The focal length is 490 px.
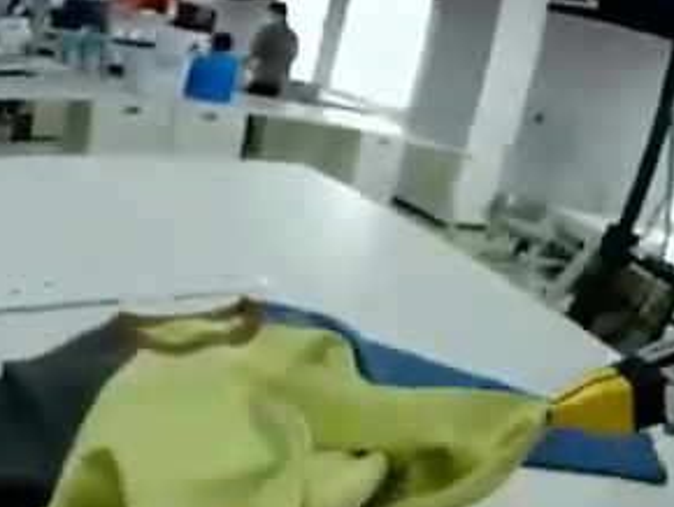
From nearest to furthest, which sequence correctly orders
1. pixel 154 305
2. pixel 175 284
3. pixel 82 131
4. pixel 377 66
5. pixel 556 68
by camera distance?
pixel 154 305, pixel 175 284, pixel 82 131, pixel 556 68, pixel 377 66

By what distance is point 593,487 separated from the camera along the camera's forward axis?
34.1cm

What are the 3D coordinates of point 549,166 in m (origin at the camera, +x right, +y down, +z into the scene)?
(2.050, -0.877, 4.402)

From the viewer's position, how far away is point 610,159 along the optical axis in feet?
12.983

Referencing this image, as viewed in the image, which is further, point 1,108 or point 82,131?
point 1,108

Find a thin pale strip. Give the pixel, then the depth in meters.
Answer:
(119,298), 0.430 meters

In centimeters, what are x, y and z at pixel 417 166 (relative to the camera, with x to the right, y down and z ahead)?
(65.7, -71.4, 395.2)

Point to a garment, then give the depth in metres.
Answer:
(203, 422), 0.290 metres

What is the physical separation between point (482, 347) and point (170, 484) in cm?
39.1

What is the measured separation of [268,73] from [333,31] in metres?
2.211

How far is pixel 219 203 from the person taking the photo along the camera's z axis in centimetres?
78.4

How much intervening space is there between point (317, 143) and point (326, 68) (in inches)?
116.55

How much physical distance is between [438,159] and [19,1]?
197.07 inches

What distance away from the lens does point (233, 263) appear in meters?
0.570

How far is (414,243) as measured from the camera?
842mm

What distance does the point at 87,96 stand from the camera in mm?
2006

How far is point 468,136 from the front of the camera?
3.964 meters

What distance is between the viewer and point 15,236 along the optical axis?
499 millimetres

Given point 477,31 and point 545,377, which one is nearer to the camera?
point 545,377
